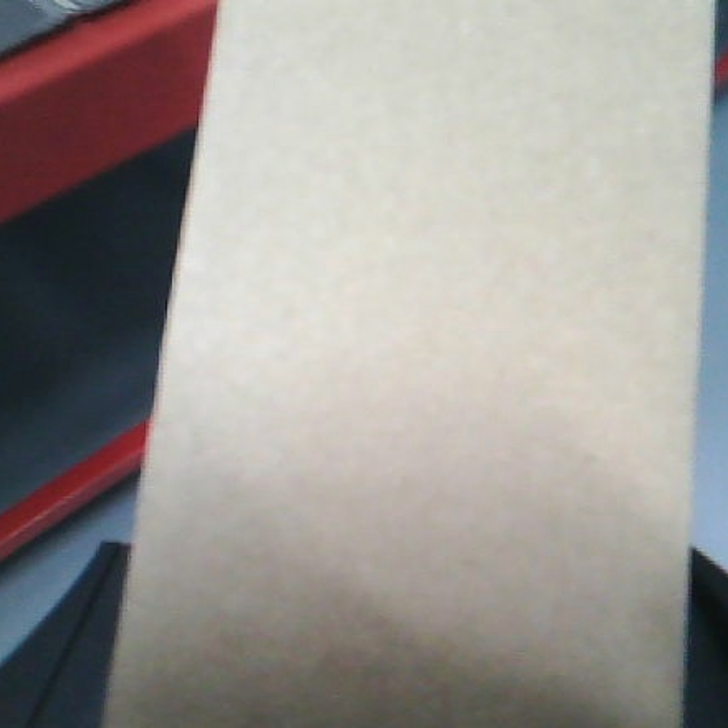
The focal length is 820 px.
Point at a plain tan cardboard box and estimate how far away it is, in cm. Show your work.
Position in the image: (429, 381)
Edges: (159, 385), (694, 411)
Size in the image = √((694 - 159)² + (411 - 385)²) = 536 px
Real size ≈ 5.6 cm
Depth = focal length · real size / size in the image = 820 · 5.6 / 536 = 8.6 cm
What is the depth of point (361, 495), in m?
0.083
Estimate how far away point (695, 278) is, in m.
0.086
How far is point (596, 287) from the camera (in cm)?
8.7
